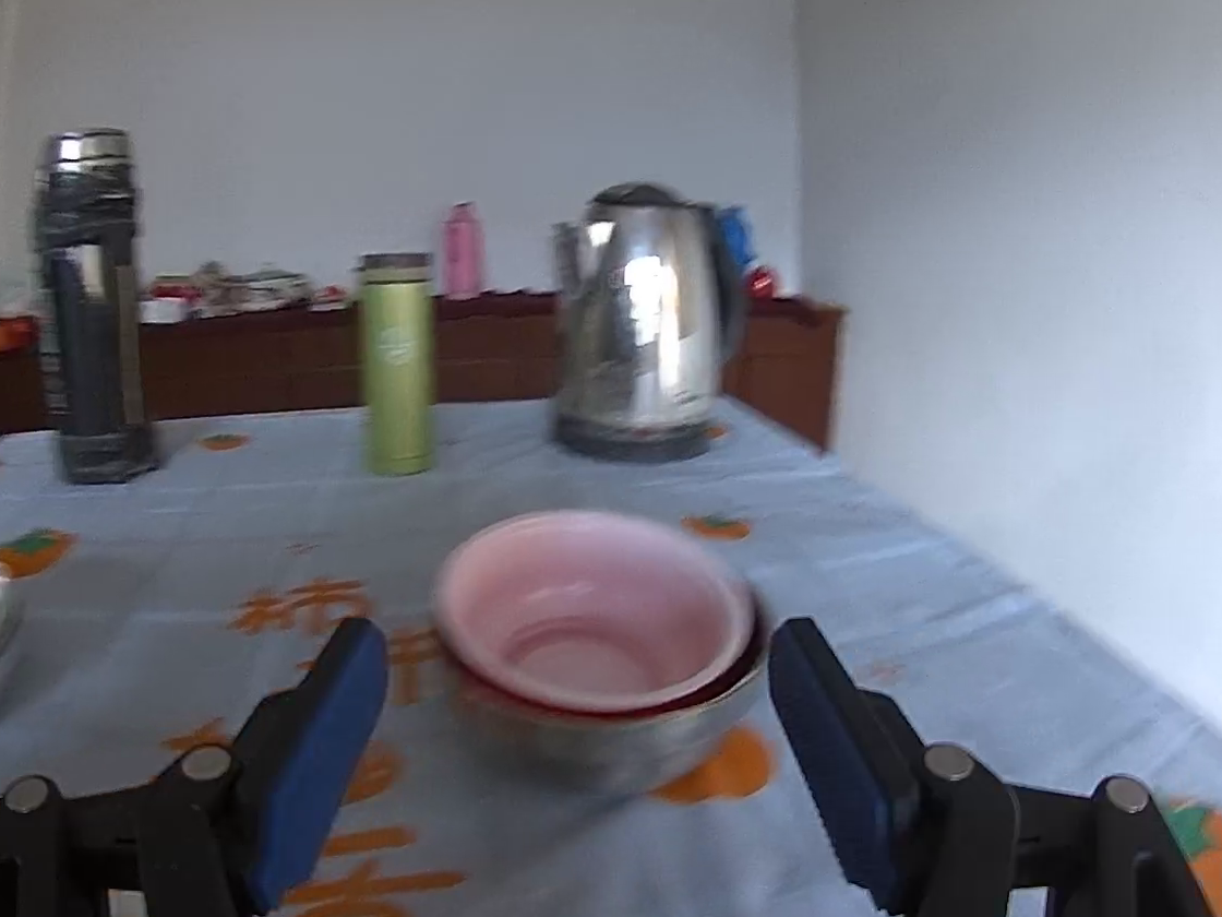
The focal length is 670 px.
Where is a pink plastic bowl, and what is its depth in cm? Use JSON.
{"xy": [595, 614], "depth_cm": 28.9}
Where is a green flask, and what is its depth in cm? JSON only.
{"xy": [395, 302], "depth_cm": 51.8}
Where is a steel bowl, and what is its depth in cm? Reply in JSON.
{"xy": [644, 751], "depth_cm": 19.3}
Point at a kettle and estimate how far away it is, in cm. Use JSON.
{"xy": [649, 312], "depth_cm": 58.1}
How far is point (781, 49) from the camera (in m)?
2.403
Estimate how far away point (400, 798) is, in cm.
22.4
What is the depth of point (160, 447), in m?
0.619
